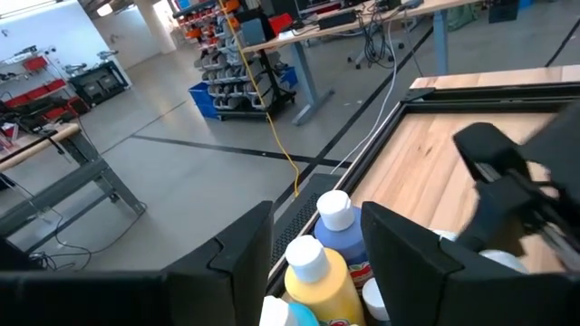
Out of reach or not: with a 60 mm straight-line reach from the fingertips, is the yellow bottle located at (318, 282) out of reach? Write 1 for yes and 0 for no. 1
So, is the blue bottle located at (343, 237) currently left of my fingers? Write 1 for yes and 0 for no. 0
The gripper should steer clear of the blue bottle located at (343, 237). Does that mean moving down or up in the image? Up.
